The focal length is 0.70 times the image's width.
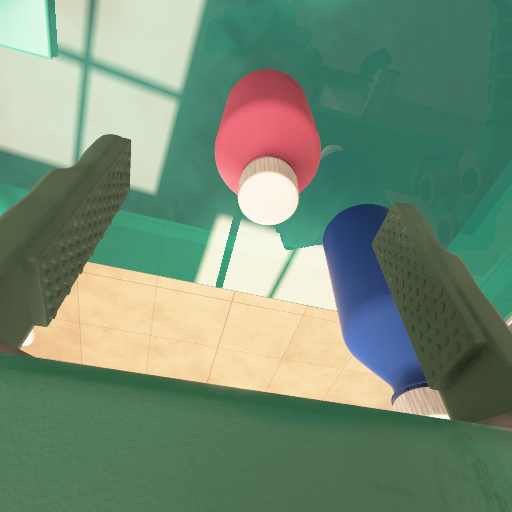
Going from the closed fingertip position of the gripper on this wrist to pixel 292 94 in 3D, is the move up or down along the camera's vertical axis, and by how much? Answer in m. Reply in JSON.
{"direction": "up", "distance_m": 0.068}

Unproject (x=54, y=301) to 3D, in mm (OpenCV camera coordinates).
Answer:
(-48, 11, 87)

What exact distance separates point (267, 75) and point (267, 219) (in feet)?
0.372

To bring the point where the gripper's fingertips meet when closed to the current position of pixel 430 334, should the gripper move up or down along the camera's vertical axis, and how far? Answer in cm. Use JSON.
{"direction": "down", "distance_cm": 4.7}

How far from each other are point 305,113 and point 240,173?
0.158 ft

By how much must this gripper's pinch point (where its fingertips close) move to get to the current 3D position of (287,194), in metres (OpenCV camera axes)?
(0.012, -0.004, 0.019)

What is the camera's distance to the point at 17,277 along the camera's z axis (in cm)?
7.6

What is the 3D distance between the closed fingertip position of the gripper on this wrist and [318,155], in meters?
0.071

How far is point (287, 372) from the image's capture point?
1989 millimetres

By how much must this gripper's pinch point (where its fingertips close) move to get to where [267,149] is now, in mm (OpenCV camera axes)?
(3, -28, 33)

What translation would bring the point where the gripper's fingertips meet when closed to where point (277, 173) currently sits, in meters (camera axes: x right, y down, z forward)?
(0.007, -0.012, 0.014)

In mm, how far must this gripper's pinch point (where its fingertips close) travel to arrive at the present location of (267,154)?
37

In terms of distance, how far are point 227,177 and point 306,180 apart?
0.044 metres

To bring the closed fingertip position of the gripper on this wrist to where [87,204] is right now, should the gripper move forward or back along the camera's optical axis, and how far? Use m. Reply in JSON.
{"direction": "back", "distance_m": 0.046}

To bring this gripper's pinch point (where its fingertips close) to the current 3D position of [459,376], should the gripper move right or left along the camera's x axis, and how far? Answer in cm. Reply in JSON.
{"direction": "right", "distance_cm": 5.1}

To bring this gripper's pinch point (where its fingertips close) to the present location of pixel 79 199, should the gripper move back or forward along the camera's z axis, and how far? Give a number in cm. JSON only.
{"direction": "back", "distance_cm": 4.9}

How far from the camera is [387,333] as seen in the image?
21.7cm

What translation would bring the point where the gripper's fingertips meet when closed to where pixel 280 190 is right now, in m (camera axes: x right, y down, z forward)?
(0.008, -0.005, 0.018)

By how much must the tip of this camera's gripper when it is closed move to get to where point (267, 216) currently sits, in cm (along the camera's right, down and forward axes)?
(0.3, 0.5, 2.7)

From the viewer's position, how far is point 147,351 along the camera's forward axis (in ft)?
6.231
